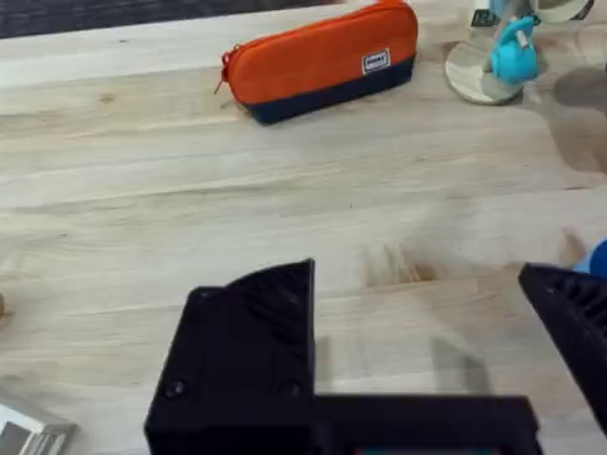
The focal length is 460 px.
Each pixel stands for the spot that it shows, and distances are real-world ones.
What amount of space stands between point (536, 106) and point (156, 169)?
473mm

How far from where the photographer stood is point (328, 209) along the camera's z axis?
1.736ft

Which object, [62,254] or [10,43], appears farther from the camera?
[10,43]

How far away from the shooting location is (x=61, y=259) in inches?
20.97

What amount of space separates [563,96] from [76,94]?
2.057 feet

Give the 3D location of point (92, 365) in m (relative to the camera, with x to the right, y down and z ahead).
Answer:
(-0.218, 0.144, 0.483)

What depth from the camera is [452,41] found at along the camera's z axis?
23.98 inches

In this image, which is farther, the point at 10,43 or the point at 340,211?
the point at 10,43

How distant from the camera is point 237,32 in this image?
0.645 m

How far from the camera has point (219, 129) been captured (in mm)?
584

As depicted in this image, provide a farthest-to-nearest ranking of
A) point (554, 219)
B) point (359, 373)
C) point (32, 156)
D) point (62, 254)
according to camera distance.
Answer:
point (32, 156), point (62, 254), point (554, 219), point (359, 373)

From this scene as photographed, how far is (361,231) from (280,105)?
0.183m

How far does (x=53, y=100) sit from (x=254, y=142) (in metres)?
0.284

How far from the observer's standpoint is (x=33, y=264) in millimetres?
533

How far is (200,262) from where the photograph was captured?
0.517m

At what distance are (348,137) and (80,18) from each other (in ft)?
5.039

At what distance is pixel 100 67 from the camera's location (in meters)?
0.639

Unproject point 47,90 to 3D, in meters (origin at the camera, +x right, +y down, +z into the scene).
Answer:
(-0.344, -0.184, 0.631)

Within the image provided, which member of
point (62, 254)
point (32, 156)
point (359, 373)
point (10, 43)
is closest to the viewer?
point (359, 373)

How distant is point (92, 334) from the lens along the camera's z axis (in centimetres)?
49.5

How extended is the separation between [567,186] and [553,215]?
42 mm

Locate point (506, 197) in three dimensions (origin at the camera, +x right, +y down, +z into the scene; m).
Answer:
(0.230, -0.034, 0.516)

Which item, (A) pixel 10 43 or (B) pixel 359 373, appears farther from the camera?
(A) pixel 10 43
